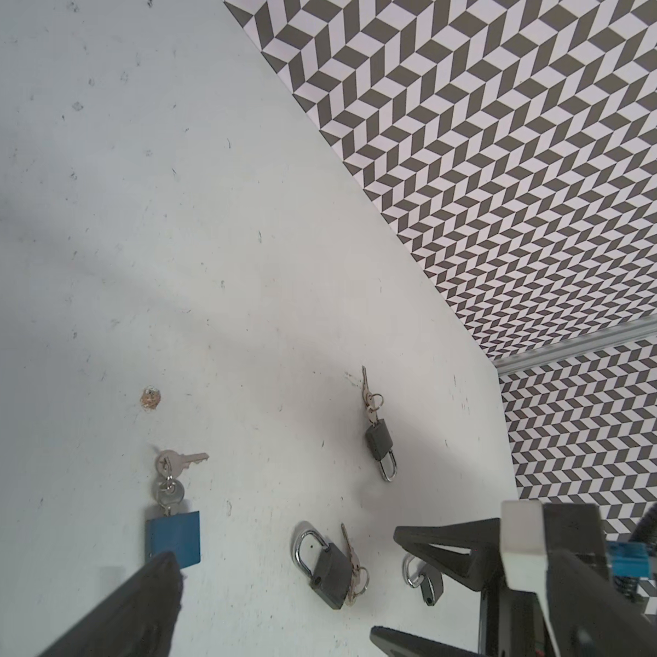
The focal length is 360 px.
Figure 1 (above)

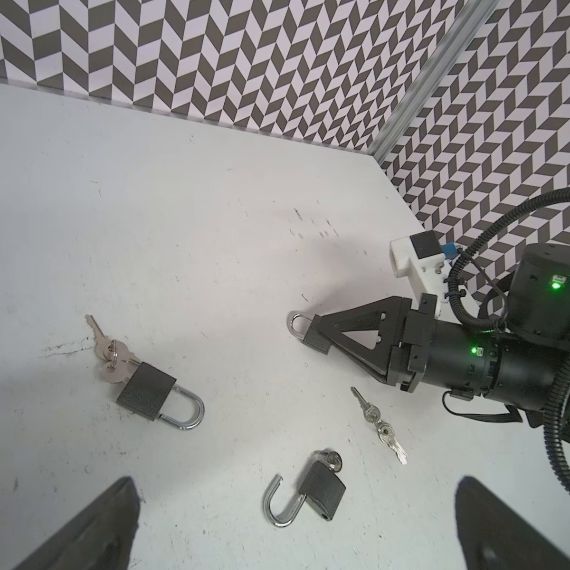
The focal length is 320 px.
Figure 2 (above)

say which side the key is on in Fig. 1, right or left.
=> left
